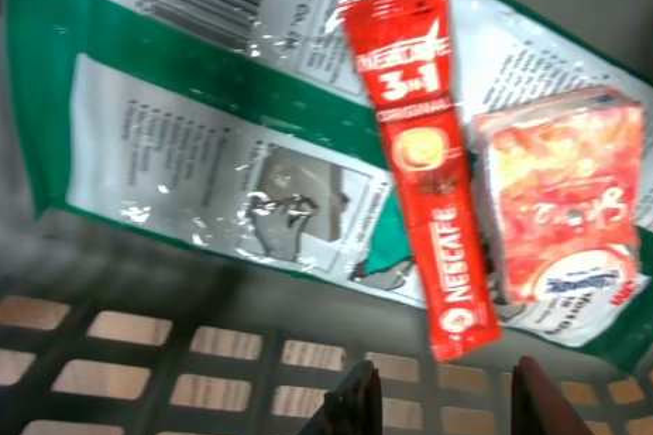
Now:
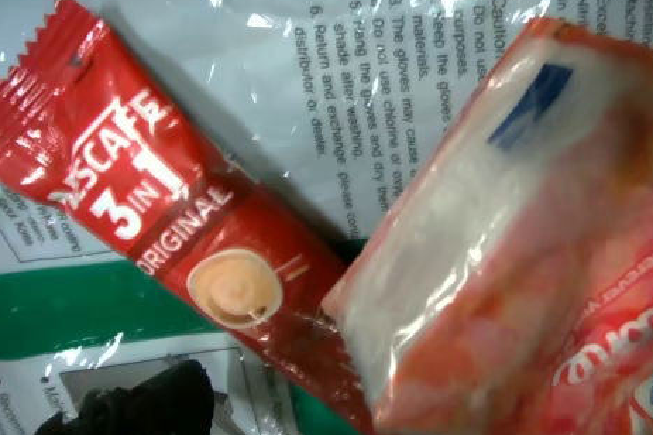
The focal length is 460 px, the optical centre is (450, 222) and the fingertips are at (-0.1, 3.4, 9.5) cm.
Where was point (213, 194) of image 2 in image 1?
[447, 100]
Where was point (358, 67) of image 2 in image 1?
[528, 76]
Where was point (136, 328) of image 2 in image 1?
[325, 137]
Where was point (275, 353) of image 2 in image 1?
[409, 188]
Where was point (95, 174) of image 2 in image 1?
[397, 61]
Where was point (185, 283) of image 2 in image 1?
[401, 133]
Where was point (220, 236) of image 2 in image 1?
[437, 121]
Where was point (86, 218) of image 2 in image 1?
[371, 77]
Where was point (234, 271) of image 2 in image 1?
[429, 140]
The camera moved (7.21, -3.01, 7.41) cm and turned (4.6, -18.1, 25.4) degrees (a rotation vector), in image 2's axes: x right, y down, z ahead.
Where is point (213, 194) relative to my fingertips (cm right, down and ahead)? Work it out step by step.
In image 1: (447, 100)
Lens distortion: small
Without the rotation = (447, 100) rotated by (-4.6, 18.1, -25.4) degrees = (545, 116)
Parallax in x = 545 - 213 = 332 px
Pixels from centre = 545 - 450 = 95 px
Depth = (focal length * move right - pixels from centre * move ahead) / parallax = (460 * 7.21 - 95 * 7.41) / 332 = (3316.6 - 703.95) / 332 = 2612.65 / 332 = 7.9 cm
Right of the camera = (x - centre x) * depth / focal length = (213 - 450) * 7.9 / 460 = -4.1 cm
Down from the camera = (y - centre y) * depth / focal length = (194 - 222) * 7.9 / 460 = -0.5 cm
Offset = (right, down, depth) - fingertips = (-4.1, -0.5, 7.9) - (-0.1, 3.4, 9.5) = (-4.0, -3.9, -1.6) cm
Would the fingertips close on that exact spot? no
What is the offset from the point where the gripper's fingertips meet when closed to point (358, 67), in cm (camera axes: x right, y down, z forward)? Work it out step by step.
In image 1: (528, 76)
Lens distortion: small
Without the rotation = (528, 76) rotated by (-4.6, 18.1, -25.4) degrees = (612, 51)
Parallax in x = 612 - 358 = 254 px
Pixels from centre = 612 - 450 = 162 px
Depth = (focal length * move right - pixels from centre * move ahead) / parallax = (460 * 7.21 - 162 * 7.41) / 254 = (3316.6 - 1200.42) / 254 = 2116.18 / 254 = 8.3 cm
Right of the camera = (x - centre x) * depth / focal length = (358 - 450) * 8.3 / 460 = -1.7 cm
Down from the camera = (y - centre y) * depth / focal length = (67 - 222) * 8.3 / 460 = -2.8 cm
Offset = (right, down, depth) - fingertips = (-1.7, -2.8, 8.3) - (-0.1, 3.4, 9.5) = (-1.6, -6.2, -1.2) cm
Would the fingertips close on that exact spot? no
